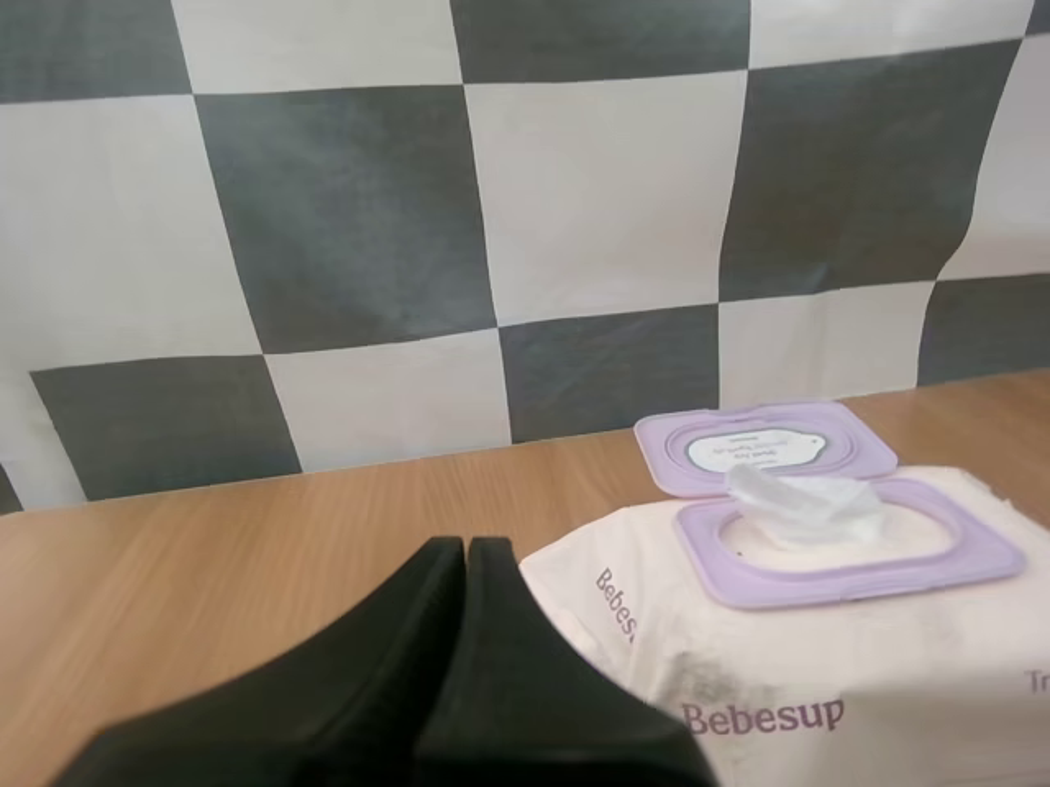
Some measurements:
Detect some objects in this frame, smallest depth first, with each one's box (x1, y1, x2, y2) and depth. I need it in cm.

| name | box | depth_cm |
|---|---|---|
| white wet wipes pack | [522, 467, 1050, 787] | 19.2 |
| checkered cloth | [0, 0, 1050, 510] | 38.7 |

